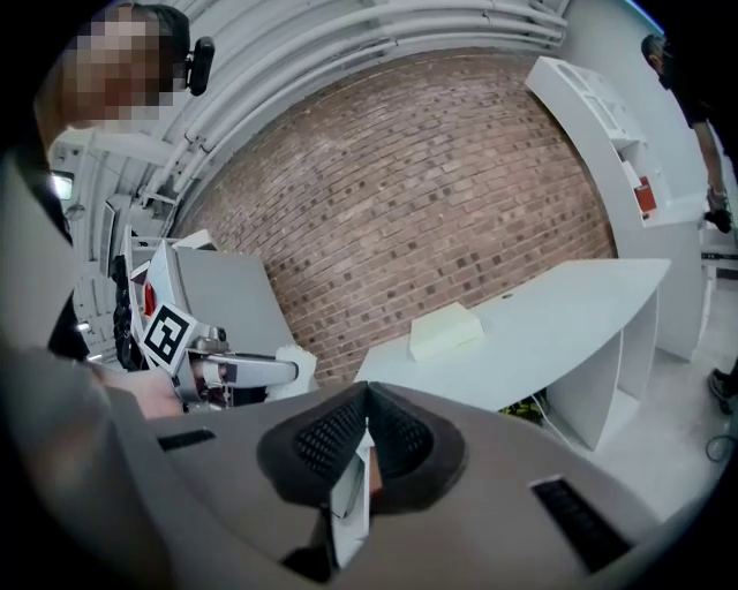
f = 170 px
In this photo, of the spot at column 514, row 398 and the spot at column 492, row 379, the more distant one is the spot at column 492, row 379.
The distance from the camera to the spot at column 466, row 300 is 0.798 m.
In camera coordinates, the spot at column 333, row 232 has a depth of 0.879 m.
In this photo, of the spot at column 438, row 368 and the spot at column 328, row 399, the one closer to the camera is the spot at column 328, row 399.
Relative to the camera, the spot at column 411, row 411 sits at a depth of 0.071 m.
